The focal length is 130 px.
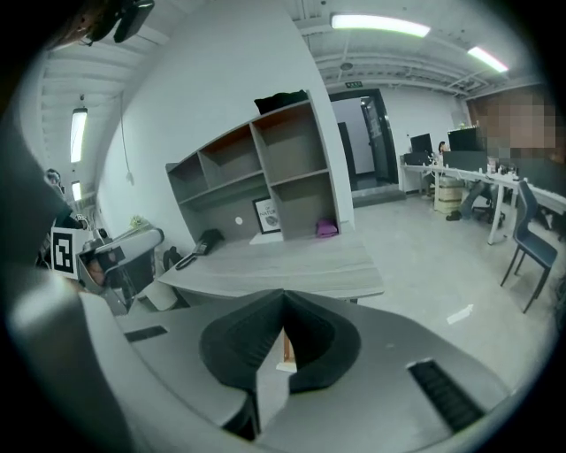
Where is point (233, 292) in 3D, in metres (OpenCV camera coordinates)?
(-0.167, 0.232, 0.385)

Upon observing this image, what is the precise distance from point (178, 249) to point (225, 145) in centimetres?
103.1

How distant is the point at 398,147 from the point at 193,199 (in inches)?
153.14

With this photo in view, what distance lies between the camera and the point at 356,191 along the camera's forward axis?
9.438 ft

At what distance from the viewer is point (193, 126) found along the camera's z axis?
0.619 m

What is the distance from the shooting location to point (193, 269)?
585 mm

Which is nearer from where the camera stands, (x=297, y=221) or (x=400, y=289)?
(x=297, y=221)

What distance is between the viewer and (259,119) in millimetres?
465

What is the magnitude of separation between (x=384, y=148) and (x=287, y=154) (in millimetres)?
3429

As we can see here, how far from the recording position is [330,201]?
0.636 metres

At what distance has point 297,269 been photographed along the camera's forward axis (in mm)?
421

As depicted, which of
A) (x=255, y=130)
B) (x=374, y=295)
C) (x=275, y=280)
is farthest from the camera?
(x=255, y=130)

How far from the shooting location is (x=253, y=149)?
62.6cm

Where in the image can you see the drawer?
[288,350]

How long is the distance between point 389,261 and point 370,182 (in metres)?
2.766

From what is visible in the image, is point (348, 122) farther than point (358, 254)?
Yes

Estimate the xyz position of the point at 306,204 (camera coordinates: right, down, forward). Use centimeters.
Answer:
(11.4, -8.3, 67.0)

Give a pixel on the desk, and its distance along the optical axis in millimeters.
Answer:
(274, 262), 494 millimeters

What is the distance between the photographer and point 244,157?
25.58 inches
